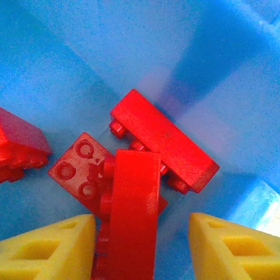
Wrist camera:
Q: Estimate the distance that separates the long red lego at <133, 199> and point <273, 162>.
1) 2.9 cm 2) 5.6 cm
A: 2
Q: Estimate the distance that separates point <112, 144> and point <63, 164>.
1) 1.1 cm 2) 2.1 cm 3) 3.9 cm 4) 7.4 cm
A: 3
Q: Estimate the distance that separates point <112, 80> and point <219, 157>.
1) 4.0 cm 2) 7.7 cm
A: 2
